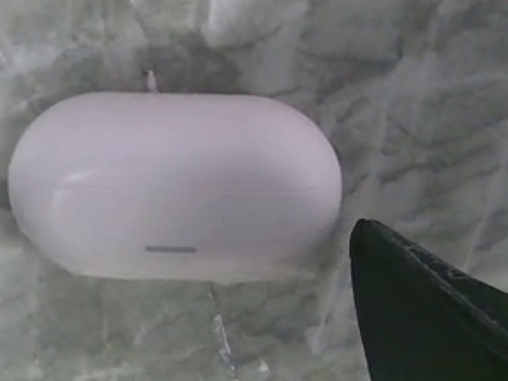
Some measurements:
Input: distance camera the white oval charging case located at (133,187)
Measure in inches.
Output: 5.2
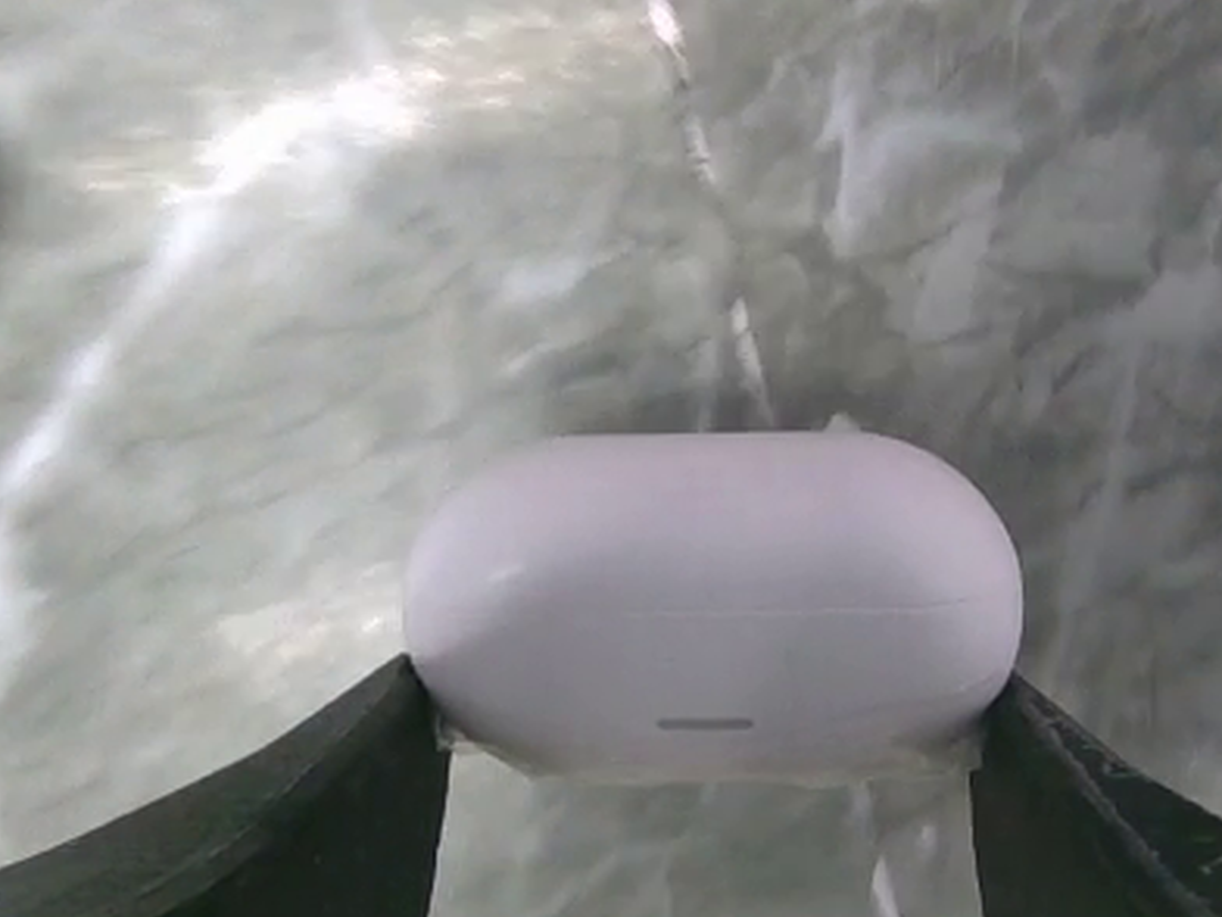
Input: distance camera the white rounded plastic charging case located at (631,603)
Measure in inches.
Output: 5.0
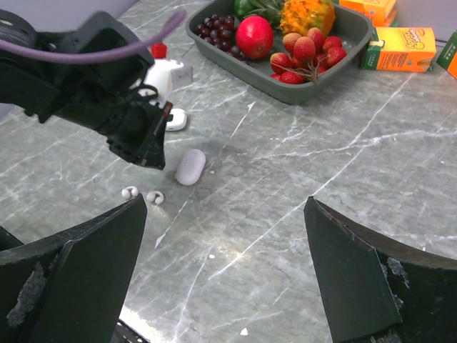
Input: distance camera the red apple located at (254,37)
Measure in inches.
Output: 21.9
